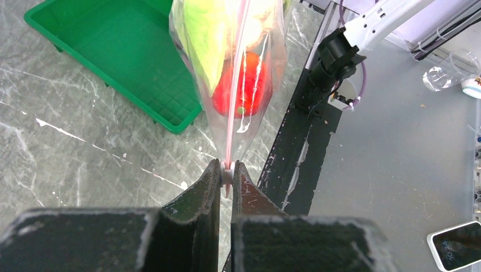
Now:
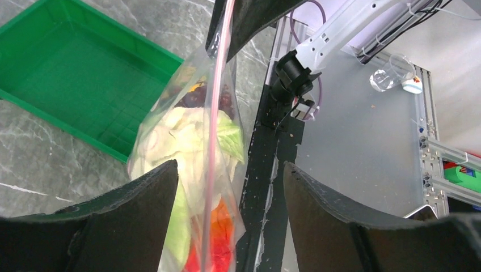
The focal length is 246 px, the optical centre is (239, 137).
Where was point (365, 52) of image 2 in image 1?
[421, 47]
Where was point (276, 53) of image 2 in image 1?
[320, 39]
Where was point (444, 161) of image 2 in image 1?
out of view
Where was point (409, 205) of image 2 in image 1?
[454, 218]
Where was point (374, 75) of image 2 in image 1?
[428, 72]
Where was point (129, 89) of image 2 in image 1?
[170, 57]
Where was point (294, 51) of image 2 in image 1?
[342, 28]
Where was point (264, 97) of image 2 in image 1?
[302, 81]
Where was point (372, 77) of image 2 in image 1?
[426, 74]
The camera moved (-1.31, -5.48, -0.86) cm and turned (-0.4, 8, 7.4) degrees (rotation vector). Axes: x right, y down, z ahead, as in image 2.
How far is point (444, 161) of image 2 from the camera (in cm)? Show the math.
Match in image 1: out of view, so can't triangulate
Depth by eye ~ 73.5 cm
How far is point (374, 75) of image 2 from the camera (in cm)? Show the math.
Match in image 1: (428, 72)
Lens distortion: small
With the camera's turn undone = (428, 72) rotated by (0.4, -8, -7.4) degrees = (370, 56)
Disparity in y = 56 - 75 = -19 px
Pixels from centre = 56 - 137 = -81 px
Depth = (focal length * move down - pixels from centre * move ahead) / disparity = (246 * (-5.48) - (-81) * (-0.86)) / (-19) = (-1348.08 - 69.66) / (-19) = -1417.74 / (-19) = 74.6 cm
